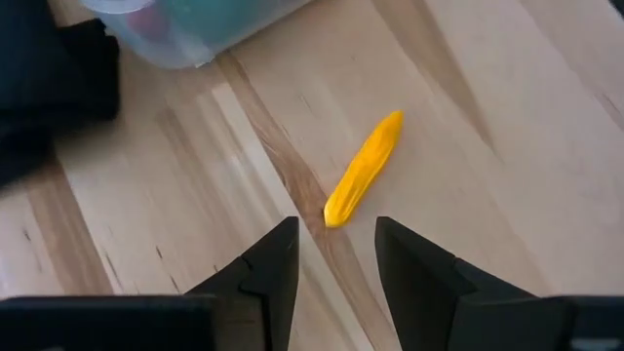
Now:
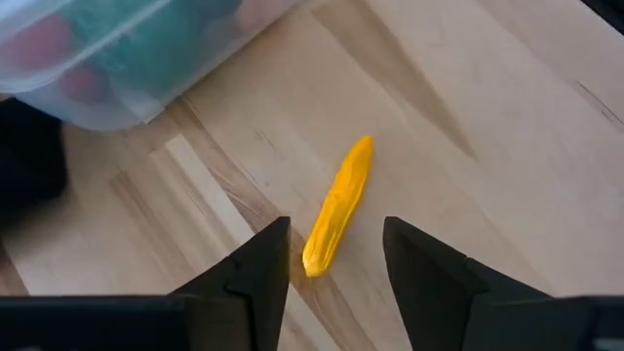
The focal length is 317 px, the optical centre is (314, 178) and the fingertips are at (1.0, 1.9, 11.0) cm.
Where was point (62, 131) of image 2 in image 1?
[120, 57]
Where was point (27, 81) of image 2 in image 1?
[114, 4]
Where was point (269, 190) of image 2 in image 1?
[301, 147]
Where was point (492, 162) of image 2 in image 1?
[509, 154]
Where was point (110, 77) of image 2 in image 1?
[172, 19]
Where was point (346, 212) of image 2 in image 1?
[370, 174]
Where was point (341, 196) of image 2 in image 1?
[367, 160]
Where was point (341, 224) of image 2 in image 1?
[364, 185]
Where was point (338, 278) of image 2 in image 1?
[352, 233]
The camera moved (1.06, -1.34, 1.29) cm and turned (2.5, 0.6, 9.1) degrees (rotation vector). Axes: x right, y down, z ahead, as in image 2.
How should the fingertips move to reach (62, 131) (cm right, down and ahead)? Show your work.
Match in image 1: (120, 57)
Lens distortion: small
Without the rotation = (120, 57) rotated by (-2.5, -0.6, -9.1) degrees = (103, 104)
Parallax in x = 103 - 62 = 41 px
Pixels from centre = 103 - 314 = -211 px
Depth = (focal length · move right - pixels from centre · move ahead) / parallax = (317 · 1.06 - (-211) · 1.29) / 41 = (336.02 - (-272.19)) / 41 = 608.21 / 41 = 14.8 cm
Right of the camera = (x - centre x) · depth / focal length = (62 - 314) · 14.8 / 317 = -11.8 cm
Down from the camera = (y - centre y) · depth / focal length = (131 - 178) · 14.8 / 317 = -2.2 cm
Offset = (right, down, depth) - fingertips = (-11.8, -2.2, 14.8) - (1.0, 1.9, 11.0) = (-12.8, -4.1, 3.8) cm
Is that point where the fingertips would close? no
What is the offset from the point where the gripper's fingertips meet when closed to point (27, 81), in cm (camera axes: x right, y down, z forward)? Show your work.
Match in image 1: (114, 4)
Lens distortion: small
Without the rotation = (114, 4) rotated by (-2.5, -0.6, -9.1) degrees = (90, 54)
Parallax in x = 90 - 27 = 63 px
Pixels from centre = 90 - 314 = -224 px
Depth = (focal length · move right - pixels from centre · move ahead) / parallax = (317 · 1.06 - (-224) · 1.29) / 63 = (336.02 - (-288.96)) / 63 = 624.98 / 63 = 9.9 cm
Right of the camera = (x - centre x) · depth / focal length = (27 - 314) · 9.9 / 317 = -9.0 cm
Down from the camera = (y - centre y) · depth / focal length = (81 - 178) · 9.9 / 317 = -3.0 cm
Offset = (right, down, depth) - fingertips = (-9.0, -3.0, 9.9) - (1.0, 1.9, 11.0) = (-10.0, -4.9, -1.1) cm
Is that point where the fingertips would close? no
